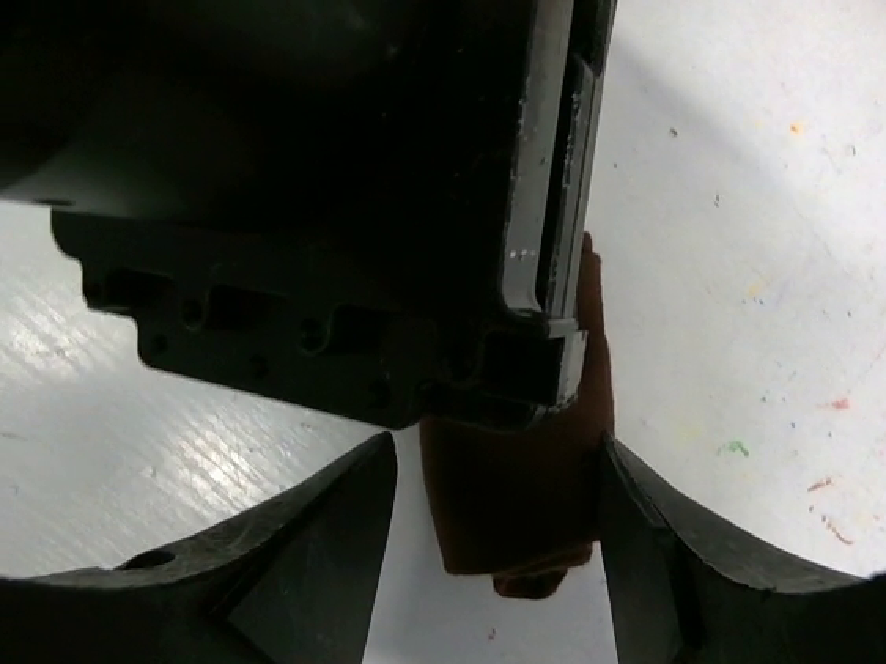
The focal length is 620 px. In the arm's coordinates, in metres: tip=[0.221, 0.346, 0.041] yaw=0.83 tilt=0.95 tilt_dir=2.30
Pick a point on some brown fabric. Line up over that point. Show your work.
Brown fabric: pixel (512, 496)
Where the gripper would land: (494, 451)
Offset right in the image ≈ 0.004 m
Offset up in the image ≈ -0.011 m
Image right, in the arm's axes = (cos(yaw), sin(yaw)) = (cos(0.83), sin(0.83)) = (0.675, 0.738)
Image up, in the arm's axes = (-sin(yaw), cos(yaw)) = (-0.738, 0.675)
Move = offset right · image right + offset up · image up = 0.004 · (0.675, 0.738) + (-0.011) · (-0.738, 0.675) = (0.011, -0.004) m
Target = tip + move = (0.221, 0.346) + (0.011, -0.004) = (0.232, 0.342) m
Length of the move = √(0.011² + (-0.004)²) = 0.012 m
Lined up to begin with (within 0.02 m)? 0.012 < 0.02, so yes
